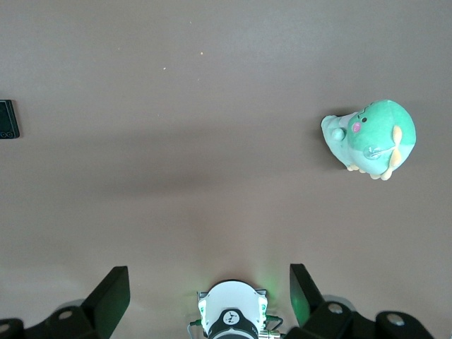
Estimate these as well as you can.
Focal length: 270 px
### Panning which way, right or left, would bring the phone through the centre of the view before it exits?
left

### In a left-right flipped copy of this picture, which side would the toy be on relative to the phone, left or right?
left

